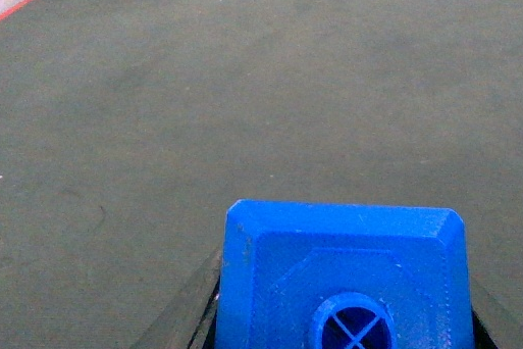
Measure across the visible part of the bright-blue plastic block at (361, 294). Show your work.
Physical size: about 4.3 cm
Endpoints: (220, 294), (469, 294)
Size in the image = 469 - 220 = 249 px
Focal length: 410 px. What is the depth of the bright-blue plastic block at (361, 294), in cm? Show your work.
Depth = focal length * physical size / size in the image = 410 * 4.3 / 249 = 7.1 cm
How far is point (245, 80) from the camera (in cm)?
66.2
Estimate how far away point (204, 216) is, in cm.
43.7
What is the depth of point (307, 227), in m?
0.070
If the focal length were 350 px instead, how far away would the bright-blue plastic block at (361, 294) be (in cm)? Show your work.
Depth = focal length * physical size / size in the image = 350 * 4.3 / 249 = 6.0 cm
